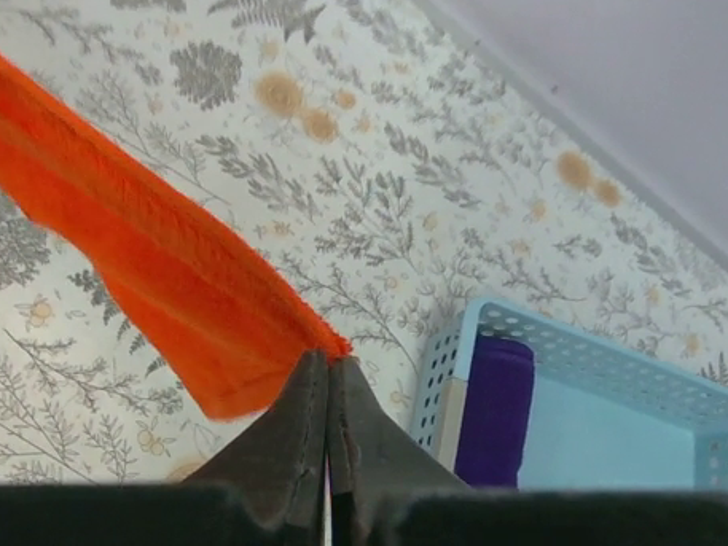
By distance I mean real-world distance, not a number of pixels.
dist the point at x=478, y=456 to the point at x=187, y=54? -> That's roughly 37.0 centimeters.
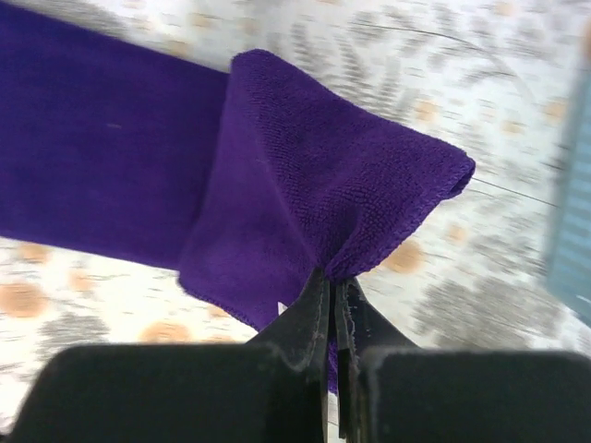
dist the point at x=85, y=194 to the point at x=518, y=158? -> That's roughly 33.3 centimeters.
